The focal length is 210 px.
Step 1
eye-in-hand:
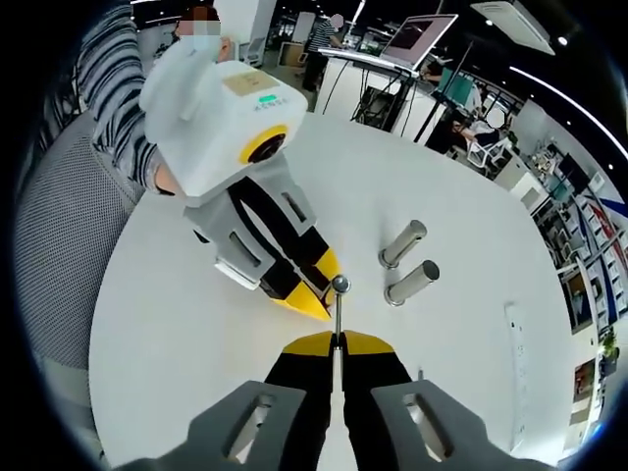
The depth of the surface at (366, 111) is 2158mm.
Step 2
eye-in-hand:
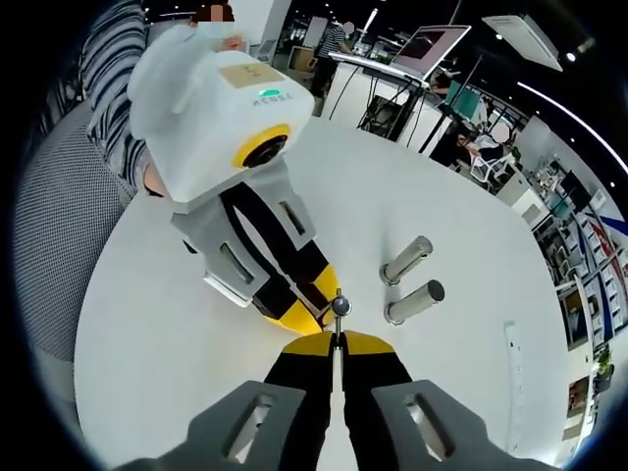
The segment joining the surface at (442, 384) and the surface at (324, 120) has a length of 526mm.
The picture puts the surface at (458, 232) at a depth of 322mm.
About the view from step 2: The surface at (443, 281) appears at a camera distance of 242mm.
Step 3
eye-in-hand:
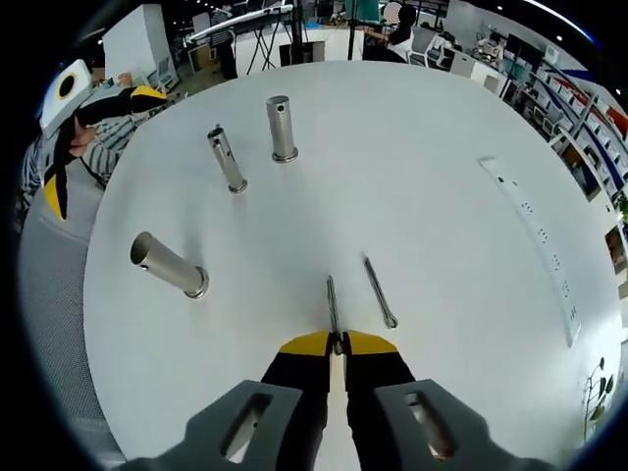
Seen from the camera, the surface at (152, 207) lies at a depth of 171mm.
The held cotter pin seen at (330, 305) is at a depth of 132mm.
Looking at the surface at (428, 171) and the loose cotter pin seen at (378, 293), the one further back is the surface at (428, 171).
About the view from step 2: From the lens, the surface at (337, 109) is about 1692mm away.
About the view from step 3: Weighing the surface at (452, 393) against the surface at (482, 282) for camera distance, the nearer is the surface at (452, 393).
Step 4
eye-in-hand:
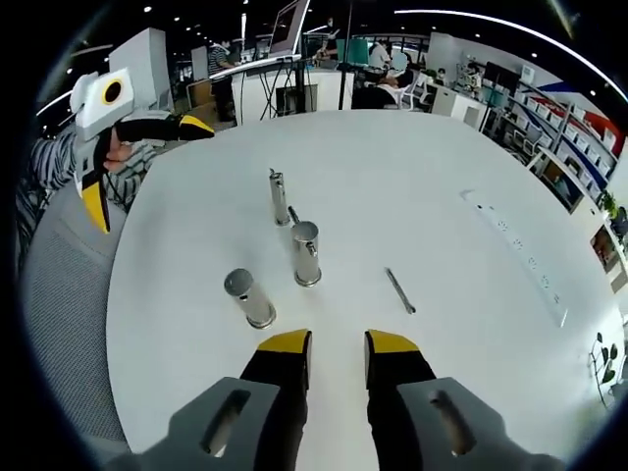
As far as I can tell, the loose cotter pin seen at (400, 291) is 189mm from the camera.
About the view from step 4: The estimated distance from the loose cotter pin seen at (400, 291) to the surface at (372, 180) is 180mm.
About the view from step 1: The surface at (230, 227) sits 118mm from the camera.
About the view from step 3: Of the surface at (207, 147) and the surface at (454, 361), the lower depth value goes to the surface at (454, 361).
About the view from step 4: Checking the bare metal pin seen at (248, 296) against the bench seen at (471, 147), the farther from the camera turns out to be the bench.
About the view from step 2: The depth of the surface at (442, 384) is 158mm.
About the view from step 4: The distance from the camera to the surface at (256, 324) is 163mm.
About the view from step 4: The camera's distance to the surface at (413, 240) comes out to 231mm.
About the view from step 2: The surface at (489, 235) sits 363mm from the camera.
